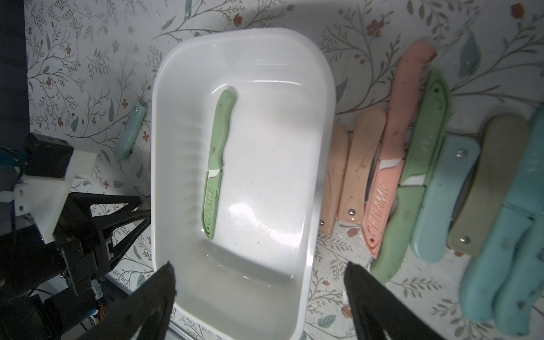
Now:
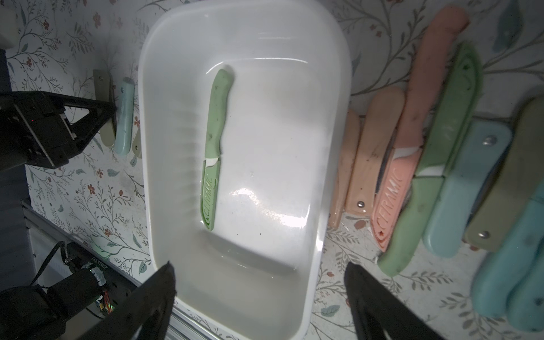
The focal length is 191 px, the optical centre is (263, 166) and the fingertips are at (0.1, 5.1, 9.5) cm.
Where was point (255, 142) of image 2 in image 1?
[254, 155]
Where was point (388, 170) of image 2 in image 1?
[375, 180]
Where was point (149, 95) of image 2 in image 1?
[161, 112]
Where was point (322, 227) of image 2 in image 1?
[314, 232]
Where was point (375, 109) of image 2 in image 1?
[361, 125]
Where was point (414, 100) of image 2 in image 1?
[395, 118]
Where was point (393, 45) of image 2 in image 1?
[375, 71]
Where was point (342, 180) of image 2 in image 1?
[334, 190]
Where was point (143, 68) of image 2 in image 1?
[157, 88]
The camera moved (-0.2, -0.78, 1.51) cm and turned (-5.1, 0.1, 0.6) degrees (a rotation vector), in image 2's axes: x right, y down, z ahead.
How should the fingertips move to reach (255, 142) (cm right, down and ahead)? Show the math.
Same point in image 1: (254, 155)
Lens distortion: small
Without the rotation = (254, 155) rotated by (5.1, -0.1, -0.6) degrees = (253, 138)
Disparity in y = 138 - 142 = -4 px, too small to triangulate
Depth: about 19.8 cm
Right of the camera: about -0.9 cm
Down from the camera: about -2.3 cm
From the fingertips = (right, down, depth) - fingertips = (-0.9, -2.3, 19.8) - (0.1, 5.1, 9.5) = (-1.0, -7.4, 10.3) cm
Between the fingers? no
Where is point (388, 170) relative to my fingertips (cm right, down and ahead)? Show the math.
Same point in image 1: (375, 180)
Lens distortion: small
Without the rotation = (375, 180) rotated by (5.1, -0.1, -0.6) degrees = (374, 162)
Disparity in x = 374 - 388 = -14 px
Pixels from centre = 374 - 263 = 111 px
Depth = (focal length * move right - pixels from centre * move ahead) / disparity = (191 * (-0.2) - 111 * 1.51) / (-14) = (-38.2 - 167.61) / (-14) = -205.81 / (-14) = 14.7 cm
Right of the camera = (x - centre x) * depth / focal length = (388 - 263) * 14.7 / 191 = 9.6 cm
Down from the camera = (y - centre y) * depth / focal length = (170 - 166) * 14.7 / 191 = 0.3 cm
From the fingertips = (right, down, depth) - fingertips = (9.6, 0.3, 14.7) - (0.1, 5.1, 9.5) = (9.5, -4.8, 5.2) cm
Between the fingers? no
